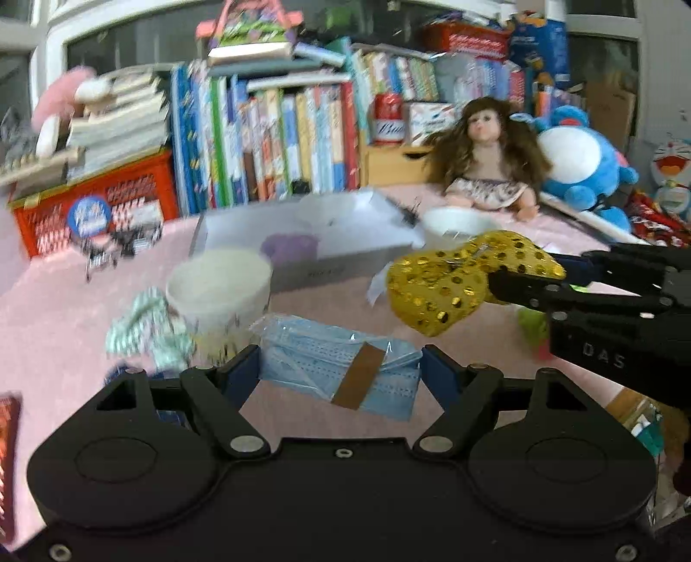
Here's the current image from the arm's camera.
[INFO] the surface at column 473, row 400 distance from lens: 76 mm.
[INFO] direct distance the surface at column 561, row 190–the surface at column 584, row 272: 434 mm.
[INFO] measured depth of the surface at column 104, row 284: 366 mm.
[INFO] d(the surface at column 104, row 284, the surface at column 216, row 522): 459 mm.
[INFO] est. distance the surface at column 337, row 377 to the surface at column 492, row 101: 604 mm.
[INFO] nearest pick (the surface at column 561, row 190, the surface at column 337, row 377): The surface at column 337, row 377.
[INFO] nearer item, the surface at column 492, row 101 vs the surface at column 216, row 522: The surface at column 216, row 522.
